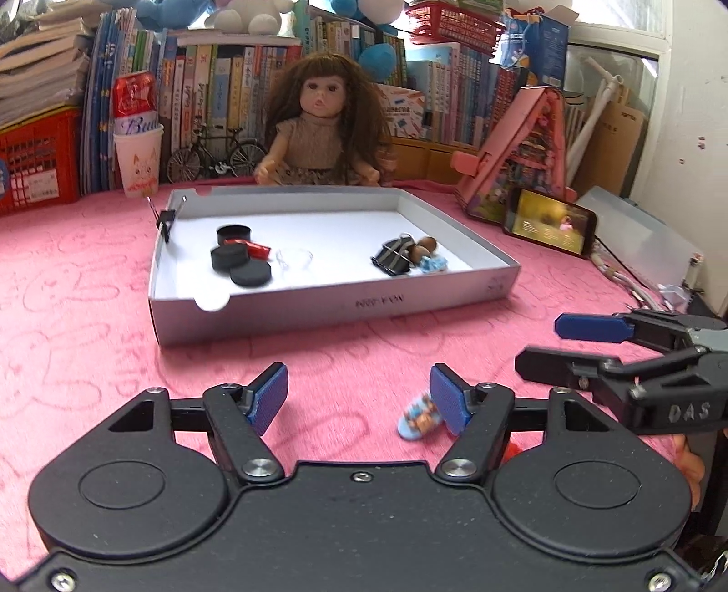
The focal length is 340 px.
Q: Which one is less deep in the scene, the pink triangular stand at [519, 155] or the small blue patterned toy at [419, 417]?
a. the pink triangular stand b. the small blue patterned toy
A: b. the small blue patterned toy
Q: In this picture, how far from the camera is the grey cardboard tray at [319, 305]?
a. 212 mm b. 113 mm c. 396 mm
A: a. 212 mm
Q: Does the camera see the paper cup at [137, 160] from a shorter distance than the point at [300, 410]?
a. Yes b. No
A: b. No
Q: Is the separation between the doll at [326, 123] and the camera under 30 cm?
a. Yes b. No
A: b. No
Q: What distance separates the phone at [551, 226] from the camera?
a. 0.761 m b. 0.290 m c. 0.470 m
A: c. 0.470 m
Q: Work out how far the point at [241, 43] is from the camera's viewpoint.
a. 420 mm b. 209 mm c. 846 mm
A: a. 420 mm
